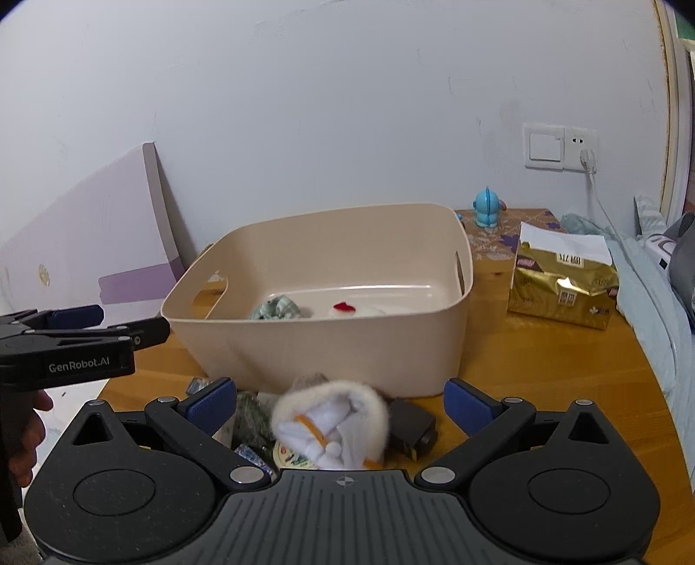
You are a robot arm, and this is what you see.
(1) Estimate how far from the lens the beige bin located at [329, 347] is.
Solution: Looks like 24.6 centimeters.
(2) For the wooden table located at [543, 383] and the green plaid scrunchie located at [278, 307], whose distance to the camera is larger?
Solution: It's the green plaid scrunchie.
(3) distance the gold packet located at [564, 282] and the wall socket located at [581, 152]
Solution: About 39.7 centimeters, straight-line.
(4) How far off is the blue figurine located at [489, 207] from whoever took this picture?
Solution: Depth: 50.2 centimeters.
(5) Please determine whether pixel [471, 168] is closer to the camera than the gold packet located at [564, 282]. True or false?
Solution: False.
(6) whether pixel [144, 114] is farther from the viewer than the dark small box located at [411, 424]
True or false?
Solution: True.
